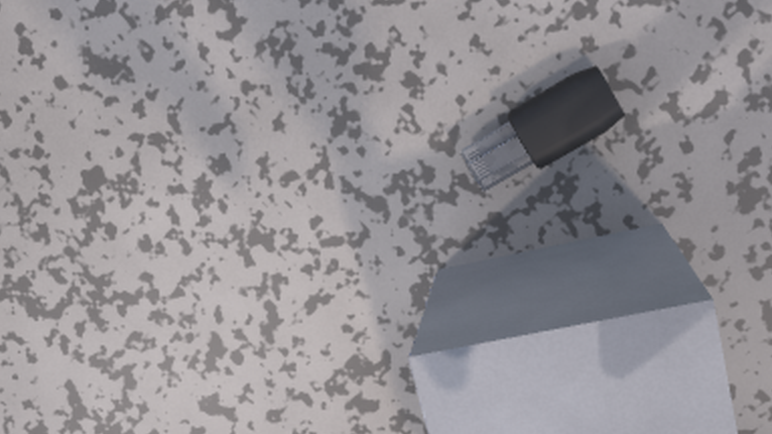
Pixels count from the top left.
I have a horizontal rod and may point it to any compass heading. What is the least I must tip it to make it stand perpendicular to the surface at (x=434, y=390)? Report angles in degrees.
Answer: 90°.
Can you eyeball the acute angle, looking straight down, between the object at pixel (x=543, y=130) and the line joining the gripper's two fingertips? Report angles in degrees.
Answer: 32°.
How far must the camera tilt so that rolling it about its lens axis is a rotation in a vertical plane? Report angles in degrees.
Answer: 73°.
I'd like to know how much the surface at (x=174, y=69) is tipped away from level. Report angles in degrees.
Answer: 0°.
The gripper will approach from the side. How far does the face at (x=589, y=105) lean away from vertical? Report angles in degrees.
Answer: 86°.
